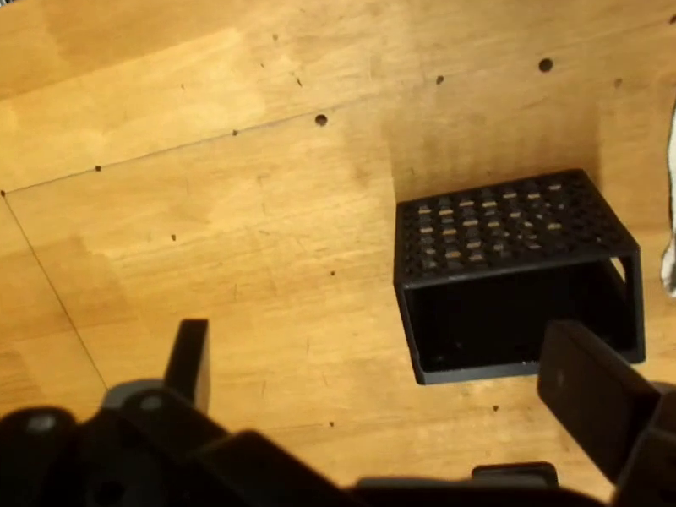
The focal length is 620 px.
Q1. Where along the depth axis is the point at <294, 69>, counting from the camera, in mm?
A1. 462 mm.

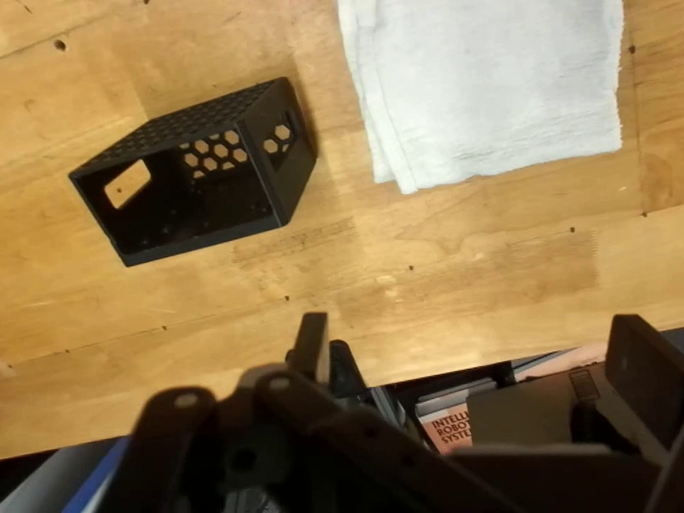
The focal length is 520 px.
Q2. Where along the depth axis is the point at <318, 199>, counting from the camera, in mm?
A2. 504 mm.

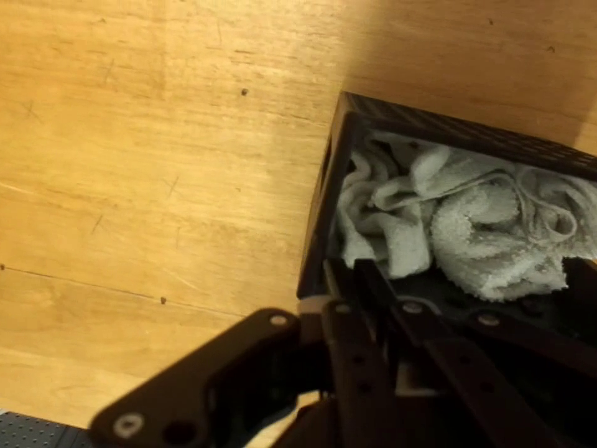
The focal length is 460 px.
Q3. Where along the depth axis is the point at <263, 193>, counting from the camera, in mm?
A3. 314 mm.

